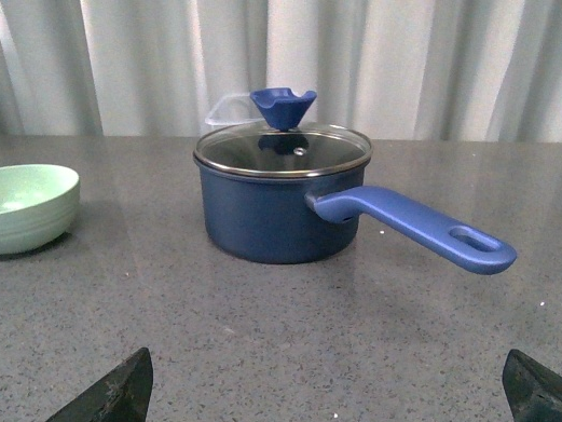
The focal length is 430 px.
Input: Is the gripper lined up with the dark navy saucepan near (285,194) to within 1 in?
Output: No
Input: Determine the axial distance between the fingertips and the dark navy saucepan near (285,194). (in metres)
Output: Something like 0.258 m.
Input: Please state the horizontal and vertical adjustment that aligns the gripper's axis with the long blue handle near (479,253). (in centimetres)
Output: To line the gripper up with the long blue handle near (479,253) in its own frame, it should move 9.2 cm to the right and 3.6 cm down.
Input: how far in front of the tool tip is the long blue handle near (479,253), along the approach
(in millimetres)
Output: About 119 mm, forward only.
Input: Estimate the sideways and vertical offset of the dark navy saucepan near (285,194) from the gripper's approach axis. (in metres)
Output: It's 0.008 m to the left and 0.058 m down in the gripper's frame.
